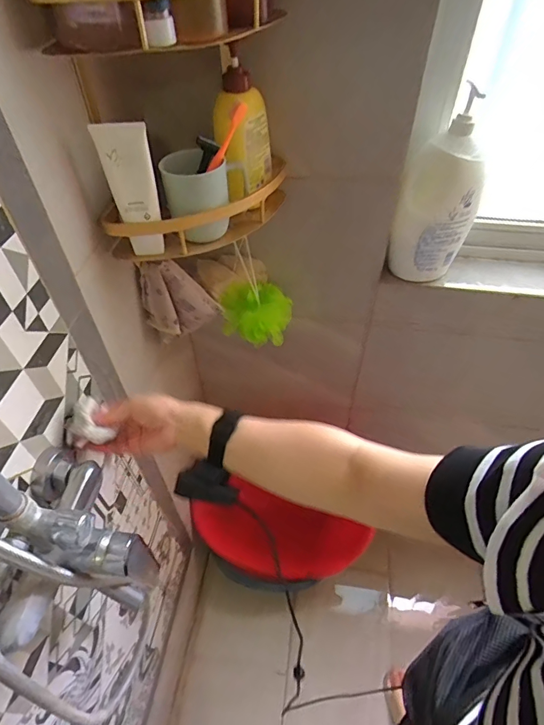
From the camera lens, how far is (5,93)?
0.379 m

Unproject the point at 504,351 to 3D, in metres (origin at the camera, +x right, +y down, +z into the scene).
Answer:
(0.504, -0.024, 0.923)

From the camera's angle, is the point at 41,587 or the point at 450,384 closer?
the point at 41,587

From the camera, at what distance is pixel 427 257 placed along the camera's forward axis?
29.62 inches

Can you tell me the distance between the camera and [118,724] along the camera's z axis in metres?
0.768

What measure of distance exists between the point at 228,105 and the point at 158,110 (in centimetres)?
15.1

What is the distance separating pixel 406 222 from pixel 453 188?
83 millimetres

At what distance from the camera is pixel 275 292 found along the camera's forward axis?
774 millimetres

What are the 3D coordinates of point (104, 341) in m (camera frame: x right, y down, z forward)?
(-0.232, -0.029, 0.592)

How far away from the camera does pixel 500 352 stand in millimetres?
927

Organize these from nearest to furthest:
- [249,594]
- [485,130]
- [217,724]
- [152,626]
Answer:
[485,130], [152,626], [217,724], [249,594]

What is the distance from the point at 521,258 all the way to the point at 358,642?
114.3cm

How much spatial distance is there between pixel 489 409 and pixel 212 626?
0.979 metres

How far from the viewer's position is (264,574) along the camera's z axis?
45.07 inches

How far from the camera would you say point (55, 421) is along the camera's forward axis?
0.503 m

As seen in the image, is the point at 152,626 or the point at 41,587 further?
the point at 152,626

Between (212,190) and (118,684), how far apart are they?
0.845 metres

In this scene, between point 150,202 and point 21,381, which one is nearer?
point 21,381

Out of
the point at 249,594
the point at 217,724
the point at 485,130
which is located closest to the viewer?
the point at 485,130

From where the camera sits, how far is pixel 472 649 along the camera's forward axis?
1.549 feet

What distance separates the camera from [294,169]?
664 millimetres

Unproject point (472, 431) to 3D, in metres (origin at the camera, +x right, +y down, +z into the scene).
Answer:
(0.541, 0.187, 1.149)

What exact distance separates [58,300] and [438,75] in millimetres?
585
